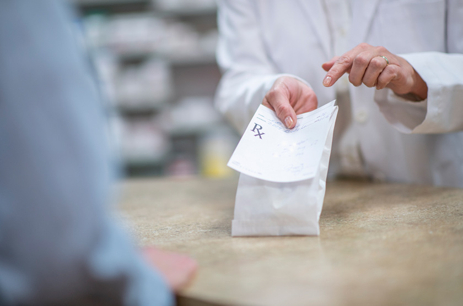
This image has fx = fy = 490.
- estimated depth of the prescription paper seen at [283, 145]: 75 cm
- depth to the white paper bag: 70 cm
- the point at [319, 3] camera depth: 112 cm
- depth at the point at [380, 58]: 81 cm
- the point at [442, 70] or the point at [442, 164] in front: The point at [442, 70]
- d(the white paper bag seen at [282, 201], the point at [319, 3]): 60 cm
